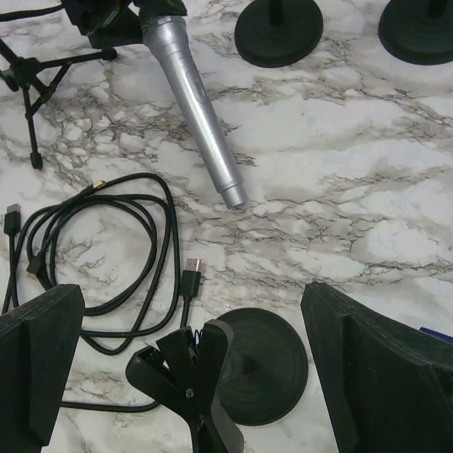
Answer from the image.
Q1. how much left or right till im lined up with the round-based stand seen at (423, 32)
Report lengths in inches. A rough figure will do. Answer in JSON. Count right as positive.
A1. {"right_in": 10}

Q2. sideways move needed to align with the clip stand seen at (277, 32)? Report lengths in inches. A rough figure will do. Answer in JSON. Use signs: + is right.
A2. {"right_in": 4}

Q3. how far from the microphone are the gripper tips right now
Report lengths in inches. A rough figure will do. Answer in JSON.
A3. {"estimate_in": 13}

Q4. How far in front of the tool tip does the clip stand seen at (277, 32) sit along the gripper's pointing direction, ignoring sideways offset? Report lengths in inches. A rough figure will do. Answer in JSON.
A4. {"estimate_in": 17}

Q5. how far do the fingers have to go forward to get to the round-based stand seen at (423, 32)
Report lengths in inches. A rough figure will do. Answer in JSON.
A5. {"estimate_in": 15}

